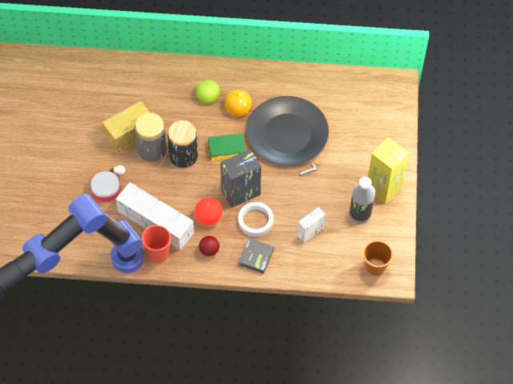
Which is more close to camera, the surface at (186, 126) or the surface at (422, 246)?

The surface at (186, 126) is in front.

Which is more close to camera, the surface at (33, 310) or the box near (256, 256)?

The box near (256, 256) is in front.

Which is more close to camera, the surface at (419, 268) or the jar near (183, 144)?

The jar near (183, 144) is in front.

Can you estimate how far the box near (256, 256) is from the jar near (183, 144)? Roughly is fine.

0.4 meters or so.

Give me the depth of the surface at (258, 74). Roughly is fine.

The depth is 4.0 meters.

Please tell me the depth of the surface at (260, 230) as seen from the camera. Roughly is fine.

3.7 meters from the camera.

